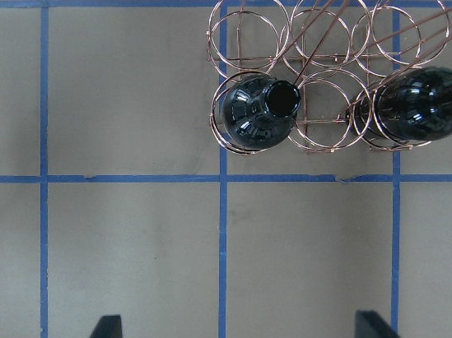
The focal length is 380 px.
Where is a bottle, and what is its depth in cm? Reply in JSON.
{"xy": [261, 103], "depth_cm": 27.2}
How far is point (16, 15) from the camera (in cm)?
50.9
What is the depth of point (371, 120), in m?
0.42
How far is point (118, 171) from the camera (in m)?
0.51
